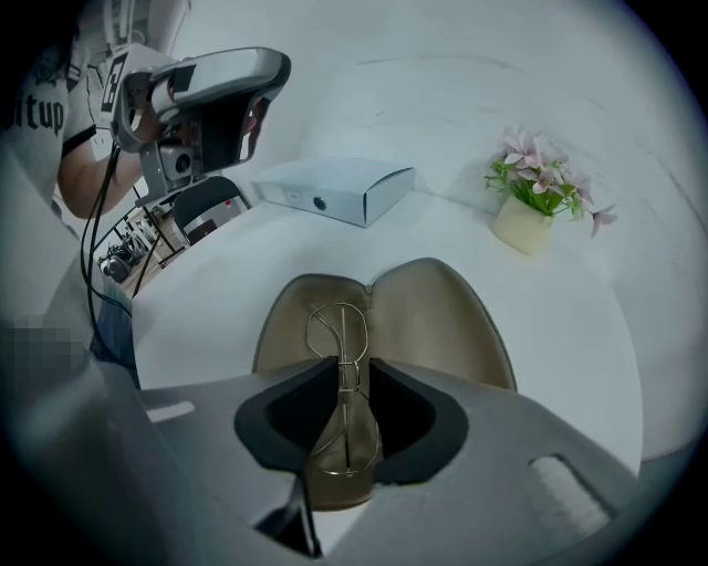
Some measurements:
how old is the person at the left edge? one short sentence Can't tell their age from this photo.
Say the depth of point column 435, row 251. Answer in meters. 0.226
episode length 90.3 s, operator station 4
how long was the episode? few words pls 90.3 s
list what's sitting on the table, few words White box, potted pink flowers, brown open case, thin wire-framed item
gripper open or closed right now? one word Open
